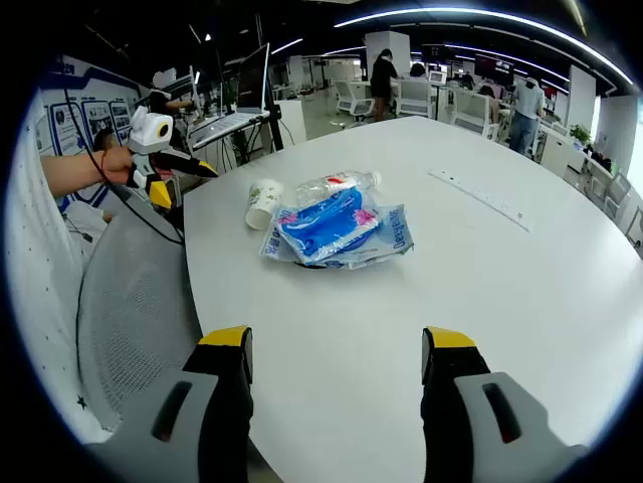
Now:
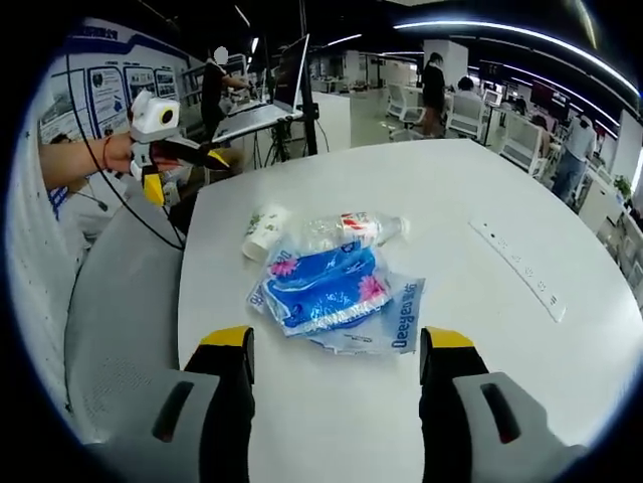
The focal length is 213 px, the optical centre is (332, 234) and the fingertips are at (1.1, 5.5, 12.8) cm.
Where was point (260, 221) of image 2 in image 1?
[261, 193]
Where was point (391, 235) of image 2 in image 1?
[367, 187]
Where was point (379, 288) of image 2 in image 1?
[369, 216]
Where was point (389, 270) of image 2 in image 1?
[374, 202]
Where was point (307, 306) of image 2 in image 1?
[317, 238]
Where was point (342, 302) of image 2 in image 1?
[343, 230]
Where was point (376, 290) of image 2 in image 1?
[367, 218]
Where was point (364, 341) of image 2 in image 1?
[371, 251]
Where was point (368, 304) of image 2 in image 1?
[365, 227]
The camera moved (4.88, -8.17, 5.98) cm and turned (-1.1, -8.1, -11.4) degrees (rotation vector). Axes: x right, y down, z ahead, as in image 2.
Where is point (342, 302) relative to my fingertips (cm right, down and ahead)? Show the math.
Same point in image 1: (343, 230)
Lens distortion: small
Corrected for the turn = (343, 230) rotated by (1.1, 8.1, 11.4) degrees = (374, 231)
Parallax in y = 231 - 302 = -71 px
Pixels from centre = 231 - 234 = -3 px
Depth = (focal length · move down - pixels from centre · move ahead) / parallax = (213 · (-8.17) - (-3) · 5.98) / (-71) = (-1740.21 - (-17.94)) / (-71) = -1722.27 / (-71) = 24.3 cm
Right of the camera ≈ 1.2 cm
Down from the camera ≈ 8.0 cm
From the fingertips = (right, down, depth) - fingertips = (1.2, 8.0, 24.3) - (1.1, 5.5, 12.8) = (0.1, 2.5, 11.5) cm
Between the fingers? no
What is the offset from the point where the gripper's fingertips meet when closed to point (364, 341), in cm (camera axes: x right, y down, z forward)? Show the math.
Same point in image 1: (371, 251)
Lens distortion: too large to triangulate
Depth by eye ≈ 20.1 cm
Right of the camera ≈ 3.3 cm
Down from the camera ≈ 11.3 cm
From the fingertips = (right, down, depth) - fingertips = (3.3, 11.3, 20.1) - (1.1, 5.5, 12.8) = (2.2, 5.8, 7.3) cm
Between the fingers? no
